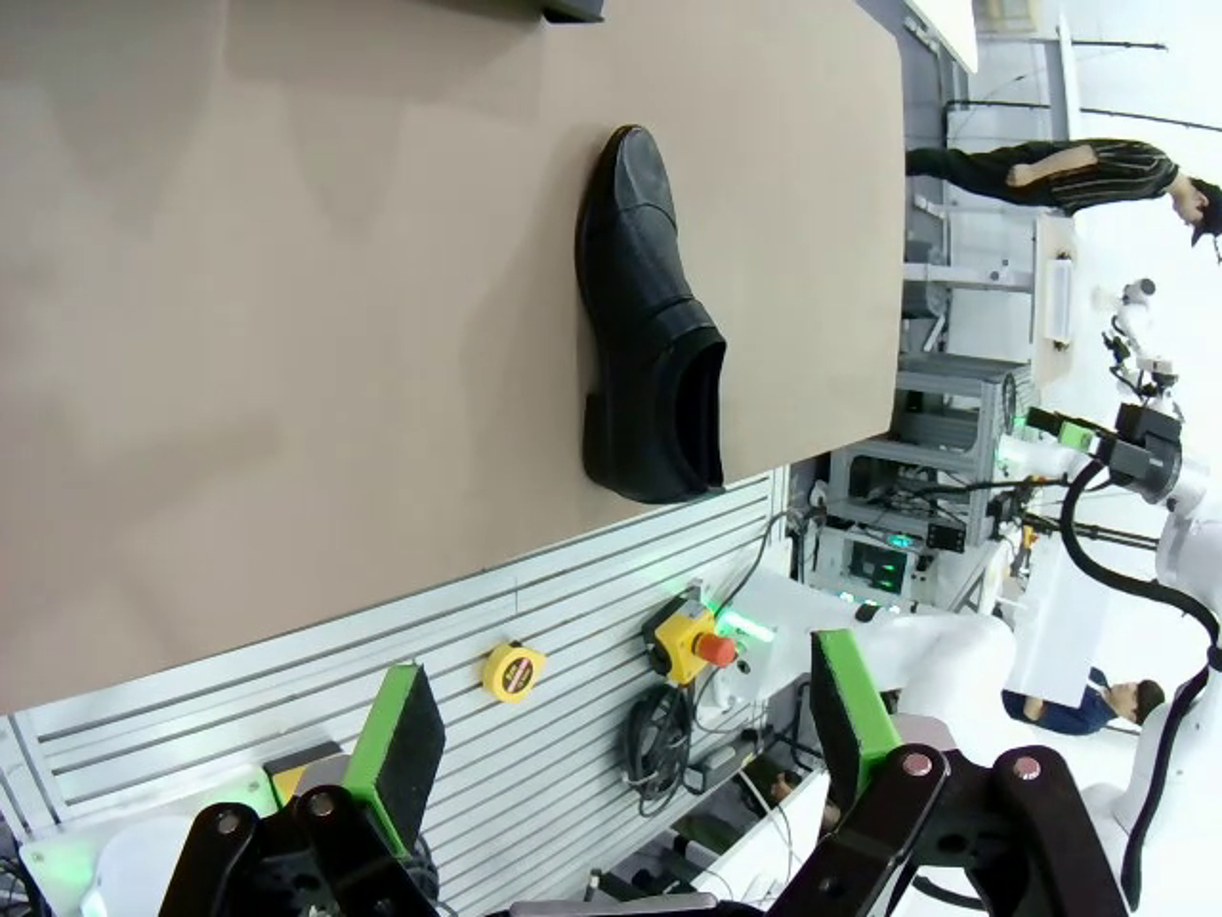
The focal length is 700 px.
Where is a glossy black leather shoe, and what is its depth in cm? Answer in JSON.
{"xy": [652, 447], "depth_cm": 46.8}
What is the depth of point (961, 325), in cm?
323.9
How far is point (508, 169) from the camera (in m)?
0.423
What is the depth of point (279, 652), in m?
0.511
